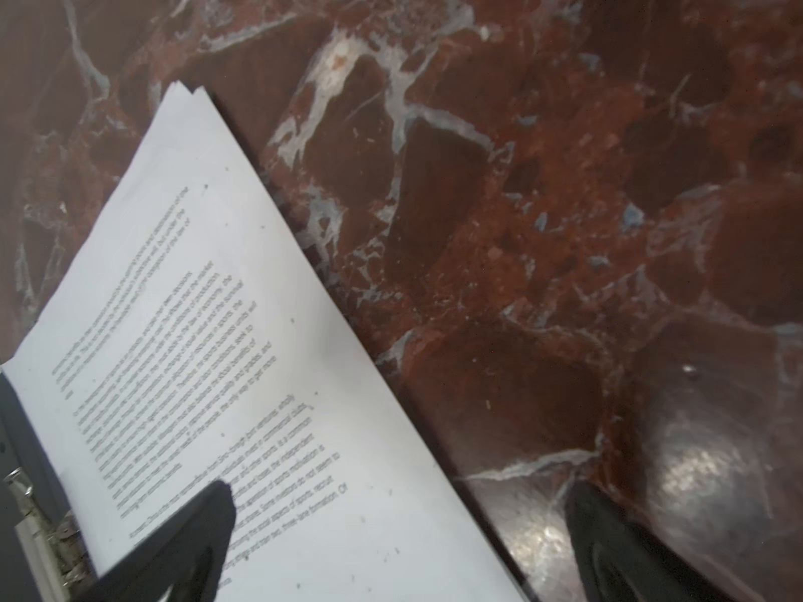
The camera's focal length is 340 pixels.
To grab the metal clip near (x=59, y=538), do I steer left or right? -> left
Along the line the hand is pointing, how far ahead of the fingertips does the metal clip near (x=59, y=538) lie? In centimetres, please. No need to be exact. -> 7
